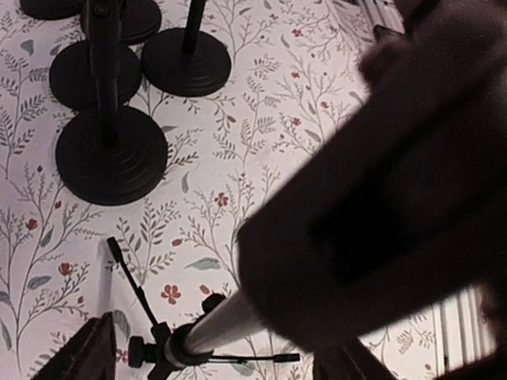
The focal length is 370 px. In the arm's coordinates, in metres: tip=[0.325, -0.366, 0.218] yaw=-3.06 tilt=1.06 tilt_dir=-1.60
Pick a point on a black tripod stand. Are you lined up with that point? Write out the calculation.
Black tripod stand: at (112, 148)
Spot straight below the gripper: (164, 361)
Gap right in the picture ≈ -0.061 m
Gap up in the picture ≈ 0.187 m
Picture right, in the arm's axes = (cos(yaw), sin(yaw)) = (cos(-3.06), sin(-3.06)) = (-0.997, -0.082)
Picture up, in the arm's axes = (-sin(yaw), cos(yaw)) = (0.082, -0.997)
Move = gap right * picture right + gap up * picture up = -0.061 * (-0.997, -0.082) + 0.187 * (0.082, -0.997) = (0.076, -0.181) m
Goal = tip + move = (0.325, -0.366) + (0.076, -0.181) = (0.401, -0.547) m
Length of the move = sqrt(0.076^2 + (-0.181)^2) = 0.196 m
Lined up (within 0.02 m)? 0.196 >= 0.02, so no
